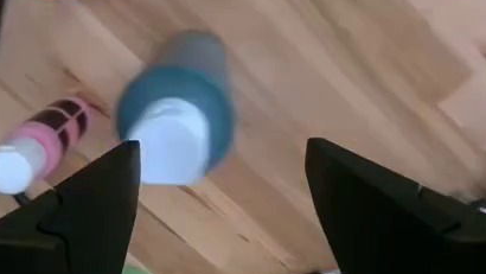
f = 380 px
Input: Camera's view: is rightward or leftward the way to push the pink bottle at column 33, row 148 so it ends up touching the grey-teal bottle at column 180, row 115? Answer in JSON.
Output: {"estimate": "rightward"}
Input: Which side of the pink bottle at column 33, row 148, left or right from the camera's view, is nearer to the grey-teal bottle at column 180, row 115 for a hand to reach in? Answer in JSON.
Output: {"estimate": "right"}
